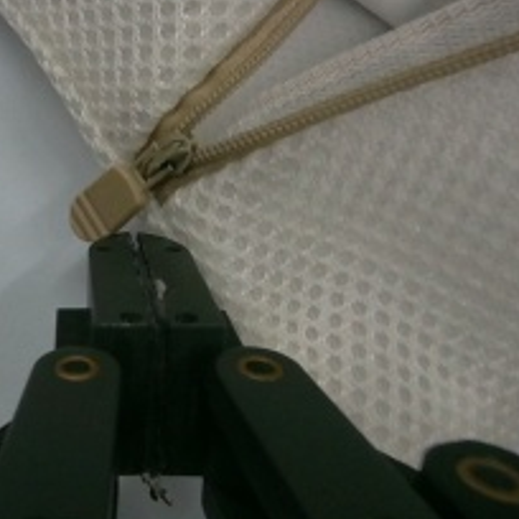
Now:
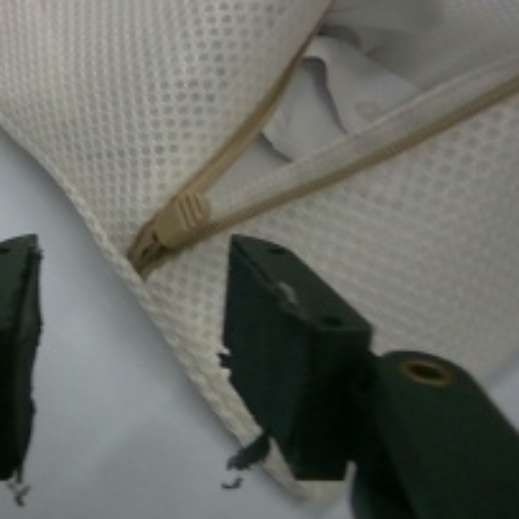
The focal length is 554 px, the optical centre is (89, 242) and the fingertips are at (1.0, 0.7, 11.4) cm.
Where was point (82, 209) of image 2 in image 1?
[62, 86]
